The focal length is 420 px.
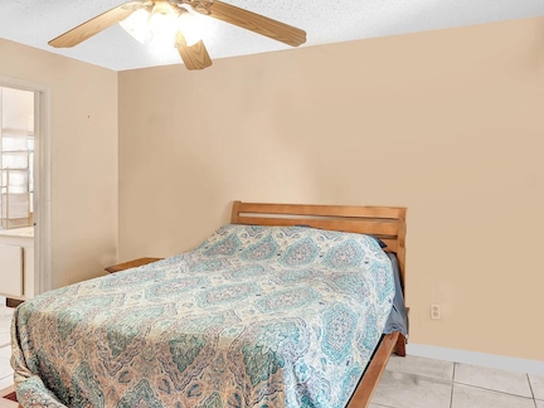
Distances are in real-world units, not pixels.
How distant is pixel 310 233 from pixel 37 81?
2548mm

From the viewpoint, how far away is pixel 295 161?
340 cm

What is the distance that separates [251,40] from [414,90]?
1.29m

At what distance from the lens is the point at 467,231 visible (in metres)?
2.83

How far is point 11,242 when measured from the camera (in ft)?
14.1

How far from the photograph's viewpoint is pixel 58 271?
3788 millimetres

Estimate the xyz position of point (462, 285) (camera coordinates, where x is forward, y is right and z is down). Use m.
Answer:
(2.86, 1.33, 0.56)

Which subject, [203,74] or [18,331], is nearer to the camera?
[18,331]

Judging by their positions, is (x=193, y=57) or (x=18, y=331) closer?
(x=18, y=331)

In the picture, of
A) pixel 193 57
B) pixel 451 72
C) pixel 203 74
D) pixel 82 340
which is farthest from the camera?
pixel 203 74

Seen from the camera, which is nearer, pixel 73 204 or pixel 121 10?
pixel 121 10

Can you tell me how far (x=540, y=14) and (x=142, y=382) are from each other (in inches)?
119

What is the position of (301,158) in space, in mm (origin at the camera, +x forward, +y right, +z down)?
(3373, 244, -371)

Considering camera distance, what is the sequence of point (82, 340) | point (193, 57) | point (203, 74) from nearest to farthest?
point (82, 340) → point (193, 57) → point (203, 74)

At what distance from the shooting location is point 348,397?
1867mm

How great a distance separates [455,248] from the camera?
2.87m

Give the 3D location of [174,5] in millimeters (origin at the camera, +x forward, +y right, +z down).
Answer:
(1863, -422, -868)

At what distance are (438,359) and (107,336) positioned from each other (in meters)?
2.30

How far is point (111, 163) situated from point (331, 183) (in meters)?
2.25

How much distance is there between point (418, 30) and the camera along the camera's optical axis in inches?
115

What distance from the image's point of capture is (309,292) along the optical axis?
2.13 metres

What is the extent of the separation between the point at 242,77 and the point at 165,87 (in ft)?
2.75

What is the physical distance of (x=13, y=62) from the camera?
11.1ft
